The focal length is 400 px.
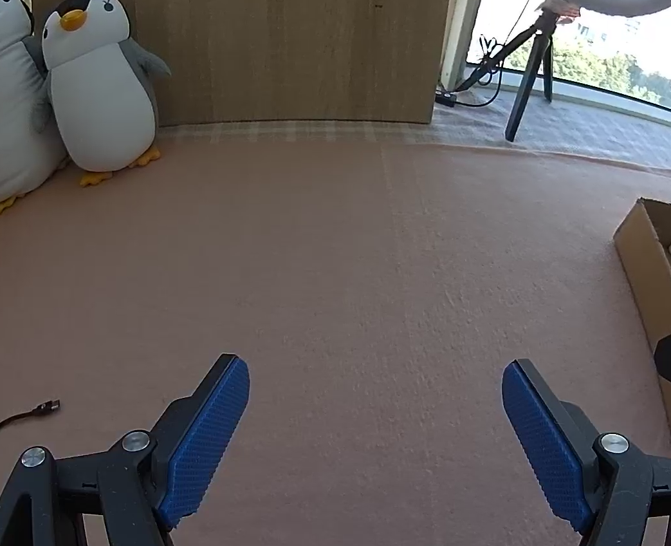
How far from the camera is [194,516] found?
8.62 inches

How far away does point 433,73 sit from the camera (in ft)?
1.452

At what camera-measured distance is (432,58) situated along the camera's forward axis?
42.8 cm

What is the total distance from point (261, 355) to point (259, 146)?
0.864 feet

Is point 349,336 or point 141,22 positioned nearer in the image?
point 349,336

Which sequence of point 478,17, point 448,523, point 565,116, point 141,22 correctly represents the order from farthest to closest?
point 565,116, point 478,17, point 141,22, point 448,523

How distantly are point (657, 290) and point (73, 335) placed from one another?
0.540 meters

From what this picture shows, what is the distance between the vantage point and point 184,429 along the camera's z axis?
82 millimetres

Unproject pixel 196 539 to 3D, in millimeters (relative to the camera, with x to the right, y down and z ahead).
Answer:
(-97, 178, 209)

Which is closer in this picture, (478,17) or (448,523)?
(448,523)

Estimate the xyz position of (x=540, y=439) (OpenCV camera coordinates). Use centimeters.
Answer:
(4.9, 4.2, 8.2)

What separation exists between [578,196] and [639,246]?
12.2cm

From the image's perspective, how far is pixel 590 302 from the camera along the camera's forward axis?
0.326 metres

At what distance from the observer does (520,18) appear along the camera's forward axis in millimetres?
463

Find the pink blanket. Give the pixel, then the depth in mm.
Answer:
(374, 263), 349 mm

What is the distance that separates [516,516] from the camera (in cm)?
21.9

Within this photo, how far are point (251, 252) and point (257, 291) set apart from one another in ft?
0.140

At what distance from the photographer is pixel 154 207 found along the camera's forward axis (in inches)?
15.11
